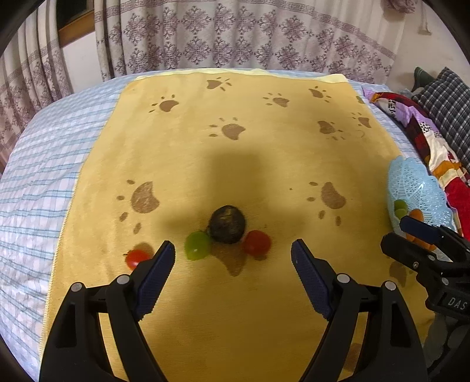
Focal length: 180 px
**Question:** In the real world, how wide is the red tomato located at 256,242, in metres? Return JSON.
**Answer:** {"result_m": 0.029}

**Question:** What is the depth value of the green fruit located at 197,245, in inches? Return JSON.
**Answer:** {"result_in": 6.6}

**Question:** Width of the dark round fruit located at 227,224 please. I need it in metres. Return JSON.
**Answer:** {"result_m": 0.040}

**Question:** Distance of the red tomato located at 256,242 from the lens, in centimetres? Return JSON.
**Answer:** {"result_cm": 17.6}

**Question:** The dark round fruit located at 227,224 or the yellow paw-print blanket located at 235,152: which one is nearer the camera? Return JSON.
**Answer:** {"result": "dark round fruit"}

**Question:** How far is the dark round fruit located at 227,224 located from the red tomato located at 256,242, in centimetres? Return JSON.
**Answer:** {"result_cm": 3.4}

